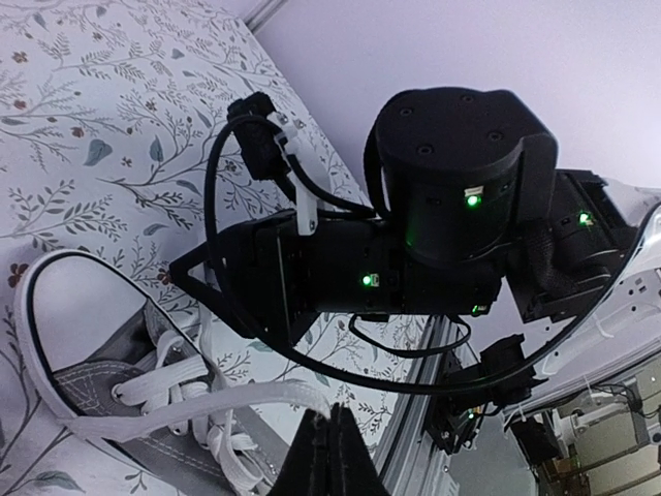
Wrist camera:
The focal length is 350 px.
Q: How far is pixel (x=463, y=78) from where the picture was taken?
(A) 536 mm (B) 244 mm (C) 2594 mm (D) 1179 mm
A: (A) 536 mm
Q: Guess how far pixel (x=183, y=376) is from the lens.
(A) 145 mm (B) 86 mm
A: (A) 145 mm
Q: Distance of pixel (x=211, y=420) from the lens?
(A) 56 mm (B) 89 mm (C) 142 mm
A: (C) 142 mm
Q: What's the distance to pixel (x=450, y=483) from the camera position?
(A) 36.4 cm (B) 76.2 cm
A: (A) 36.4 cm
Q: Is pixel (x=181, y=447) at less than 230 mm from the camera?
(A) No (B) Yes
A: (B) Yes
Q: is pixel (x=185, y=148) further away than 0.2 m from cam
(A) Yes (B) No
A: (A) Yes
